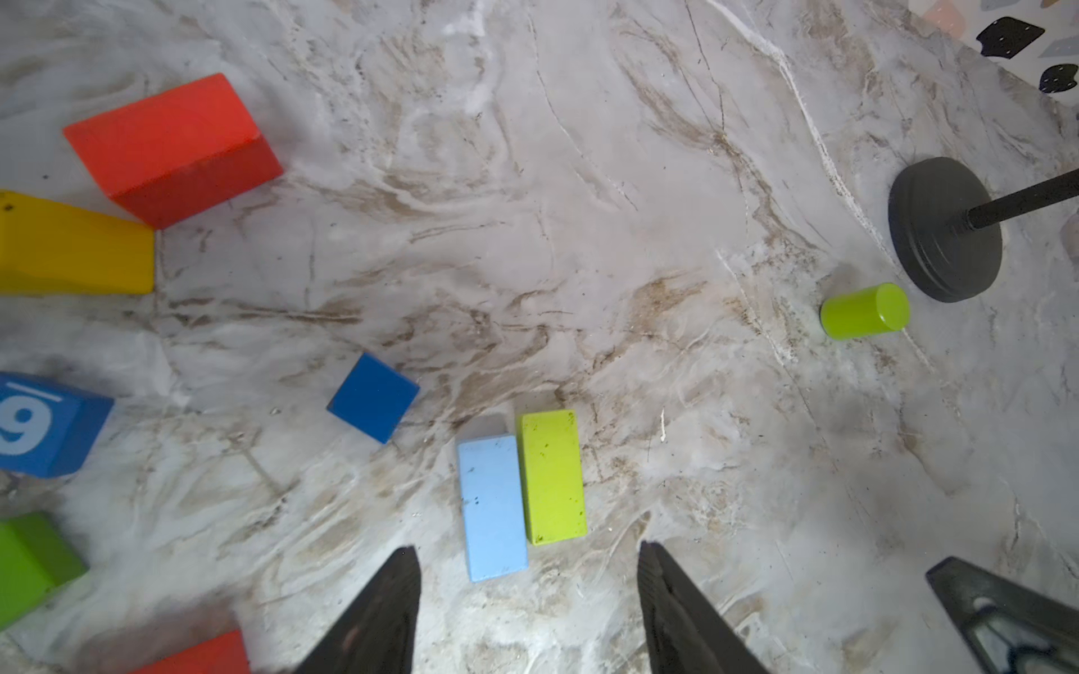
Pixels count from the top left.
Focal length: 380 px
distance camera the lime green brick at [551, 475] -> roughly 19.3 cm
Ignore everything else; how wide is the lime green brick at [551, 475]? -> roughly 3.1 cm
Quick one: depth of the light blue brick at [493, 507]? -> roughly 18.3 cm
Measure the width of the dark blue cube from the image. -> roughly 3.0 cm
